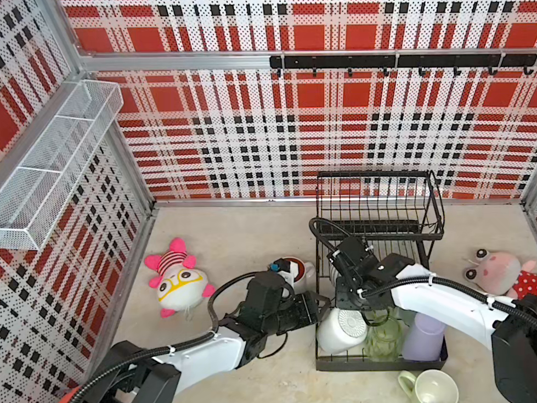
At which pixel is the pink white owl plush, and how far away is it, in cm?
(181, 287), 95.5 cm
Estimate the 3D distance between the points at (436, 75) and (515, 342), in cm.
71.6
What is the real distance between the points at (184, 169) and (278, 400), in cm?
71.7
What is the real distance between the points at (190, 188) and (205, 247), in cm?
24.4
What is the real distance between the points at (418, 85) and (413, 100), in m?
0.045
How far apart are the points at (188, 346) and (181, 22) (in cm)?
70.1
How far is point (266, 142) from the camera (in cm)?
113.1
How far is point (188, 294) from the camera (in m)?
0.957
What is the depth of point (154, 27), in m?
0.869
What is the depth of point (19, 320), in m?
0.752
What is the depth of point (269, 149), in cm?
114.9
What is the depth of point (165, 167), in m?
1.182
